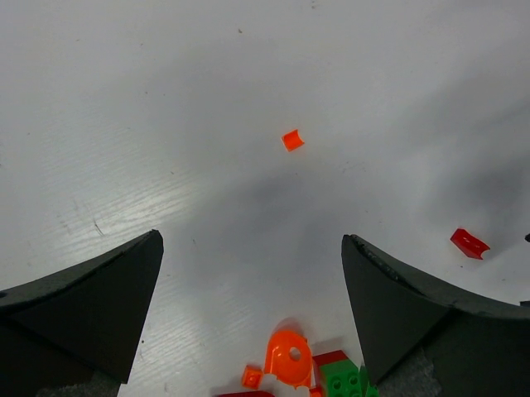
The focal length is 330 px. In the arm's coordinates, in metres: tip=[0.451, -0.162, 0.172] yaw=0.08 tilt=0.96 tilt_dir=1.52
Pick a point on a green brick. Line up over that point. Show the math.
Green brick: pixel (344, 381)
Where the gripper would land: (228, 229)
Offset right in the picture ~ 0.104 m
Offset up in the picture ~ -0.134 m
Picture right, in the arm's axes = (cos(yaw), sin(yaw)) = (cos(0.08), sin(0.08)) = (0.997, 0.080)
Picture up, in the arm's axes = (-sin(yaw), cos(yaw)) = (-0.080, 0.997)
Move = offset right * picture right + offset up * picture up = 0.104 * (0.997, 0.080) + (-0.134) * (-0.080, 0.997) = (0.114, -0.125) m
Goal = tip + move = (0.451, -0.162) + (0.114, -0.125) = (0.565, -0.287) m
Length of the move = sqrt(0.114**2 + (-0.125)**2) = 0.169 m
Already lined up (within 0.02 m)? 0.169 >= 0.02, so no
